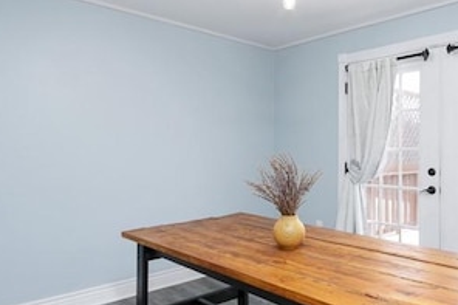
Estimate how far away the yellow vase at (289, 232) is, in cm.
193.4
